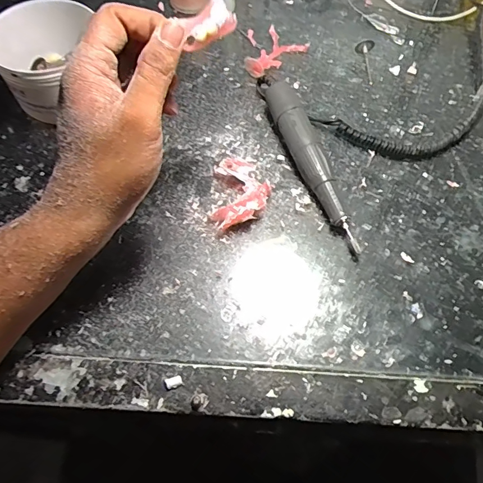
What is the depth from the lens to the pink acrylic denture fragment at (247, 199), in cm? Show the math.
Opposite edges: (225, 158), (225, 232)
Physical span parallel to the image plane ≈ 6.2 cm
Span in pixels = 232 − 158 = 74 px
Focal length ≈ 430 px
Distance from the camera = focal length × physical span / span in pixels = 430 × 6.2 / 74 = 36.0 cm
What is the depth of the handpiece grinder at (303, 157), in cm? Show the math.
Opposite edges: (270, 79), (355, 256)
Physical span parallel to the image plane ≈ 16.7 cm
Span in pixels = √((355 − 270)² + (256 − 79)²) = 196 px
Distance from the camera = focal length × physical span / span in pixels = 430 × 16.7 / 196 = 36.6 cm
